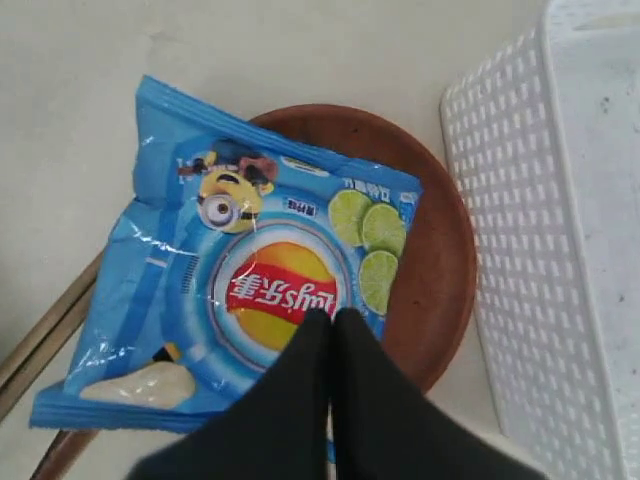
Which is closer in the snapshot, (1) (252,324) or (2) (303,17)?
(1) (252,324)

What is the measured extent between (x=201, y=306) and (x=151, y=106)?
0.07 m

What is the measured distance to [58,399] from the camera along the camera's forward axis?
16.0 cm

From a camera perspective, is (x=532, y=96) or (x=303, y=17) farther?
(x=303, y=17)

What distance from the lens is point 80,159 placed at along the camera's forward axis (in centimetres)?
21.4

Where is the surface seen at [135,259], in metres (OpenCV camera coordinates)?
(-0.064, 0.014, 0.174)

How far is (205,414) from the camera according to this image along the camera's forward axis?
0.570 ft

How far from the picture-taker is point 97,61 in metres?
0.22

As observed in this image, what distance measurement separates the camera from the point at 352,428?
0.226 feet

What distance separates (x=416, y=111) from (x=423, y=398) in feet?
0.67

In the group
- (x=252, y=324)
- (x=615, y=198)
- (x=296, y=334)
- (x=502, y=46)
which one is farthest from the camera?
(x=615, y=198)

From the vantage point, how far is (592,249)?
28.4cm

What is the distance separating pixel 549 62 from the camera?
17.8 centimetres

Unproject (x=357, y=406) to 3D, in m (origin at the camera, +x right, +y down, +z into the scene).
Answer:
(0.006, 0.028, 0.074)

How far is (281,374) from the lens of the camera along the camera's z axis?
8.4 centimetres

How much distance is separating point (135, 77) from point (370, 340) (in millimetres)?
177

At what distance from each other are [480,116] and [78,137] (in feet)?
0.59

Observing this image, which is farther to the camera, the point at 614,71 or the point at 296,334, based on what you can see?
the point at 614,71

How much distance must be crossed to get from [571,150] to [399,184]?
12.7cm

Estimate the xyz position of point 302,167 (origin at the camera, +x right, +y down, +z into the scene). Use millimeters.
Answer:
(-7, -21, 196)

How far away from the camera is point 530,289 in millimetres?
218

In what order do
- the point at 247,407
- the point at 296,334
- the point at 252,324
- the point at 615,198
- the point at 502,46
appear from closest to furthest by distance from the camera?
the point at 247,407 < the point at 296,334 < the point at 252,324 < the point at 502,46 < the point at 615,198

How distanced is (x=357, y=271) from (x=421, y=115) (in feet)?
0.34
